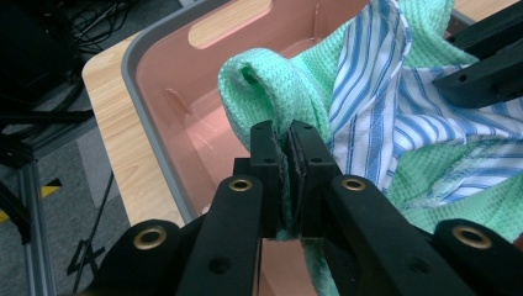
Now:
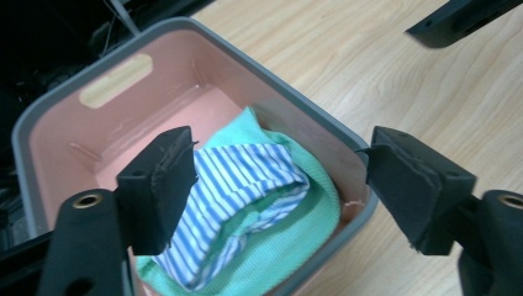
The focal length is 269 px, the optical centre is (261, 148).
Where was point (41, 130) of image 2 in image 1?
[145, 67]
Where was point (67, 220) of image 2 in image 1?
on the gripper
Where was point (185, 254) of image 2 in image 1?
hidden
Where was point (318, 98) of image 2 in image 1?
hidden
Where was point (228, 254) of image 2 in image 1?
hidden
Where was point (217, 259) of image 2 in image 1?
hidden
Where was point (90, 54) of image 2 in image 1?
out of view
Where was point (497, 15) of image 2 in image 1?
moved
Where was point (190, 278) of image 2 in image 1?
hidden
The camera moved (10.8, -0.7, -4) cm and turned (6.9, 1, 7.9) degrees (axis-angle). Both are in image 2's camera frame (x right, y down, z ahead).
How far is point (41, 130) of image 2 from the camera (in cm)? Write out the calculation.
Match in image 1: (145, 67)
Lens distortion: small
Corrected for the turn = (145, 67) rotated by (-6.9, -1, -7.9) degrees = (135, 117)
Parallax in x = 135 - 41 = 94 px
Pixels from centre = 135 - 261 = -126 px
Depth = (focal length · move right - pixels from centre · move ahead) / parallax = (269 · 10.8 - (-126) · (-4)) / 94 = (2905.2 - 504) / 94 = 2401.2 / 94 = 25.5 cm
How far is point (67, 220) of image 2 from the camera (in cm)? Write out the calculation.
Match in image 1: it moves with the camera, so can't triangulate
Depth ≈ 6.2 cm
